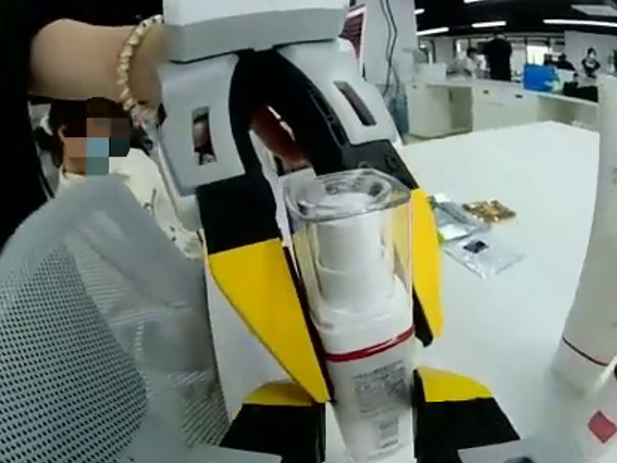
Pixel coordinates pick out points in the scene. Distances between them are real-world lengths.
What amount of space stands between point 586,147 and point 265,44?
2.839 feet

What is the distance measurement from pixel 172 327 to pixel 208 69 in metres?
0.24

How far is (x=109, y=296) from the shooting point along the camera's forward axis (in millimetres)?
236

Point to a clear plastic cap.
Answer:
[353,309]

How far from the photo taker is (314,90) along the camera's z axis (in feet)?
0.38

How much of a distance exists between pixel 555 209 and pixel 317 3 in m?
0.41

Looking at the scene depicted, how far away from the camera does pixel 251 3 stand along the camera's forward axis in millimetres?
94

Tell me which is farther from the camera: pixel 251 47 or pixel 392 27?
pixel 392 27

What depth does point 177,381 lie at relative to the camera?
0.23 metres

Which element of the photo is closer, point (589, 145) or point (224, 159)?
point (224, 159)

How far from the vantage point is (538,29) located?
3.42m

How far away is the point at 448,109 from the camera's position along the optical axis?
333.4cm

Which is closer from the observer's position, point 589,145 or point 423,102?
point 589,145

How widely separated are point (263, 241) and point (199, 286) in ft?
0.97

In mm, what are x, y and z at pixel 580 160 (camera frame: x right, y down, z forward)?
(574, -161, 483)

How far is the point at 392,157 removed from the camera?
106 millimetres

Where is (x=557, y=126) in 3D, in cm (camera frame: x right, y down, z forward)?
(83.4, -37.8, 79.4)

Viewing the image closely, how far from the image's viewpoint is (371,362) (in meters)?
0.08
